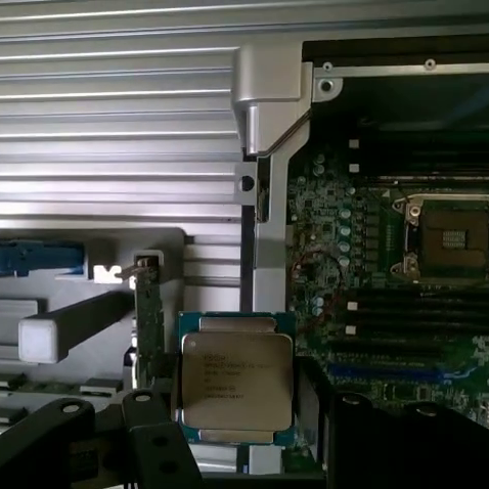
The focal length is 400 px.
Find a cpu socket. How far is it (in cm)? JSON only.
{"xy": [456, 232], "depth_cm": 33.7}
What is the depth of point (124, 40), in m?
0.39
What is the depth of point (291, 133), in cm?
22.1
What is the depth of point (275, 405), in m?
0.14
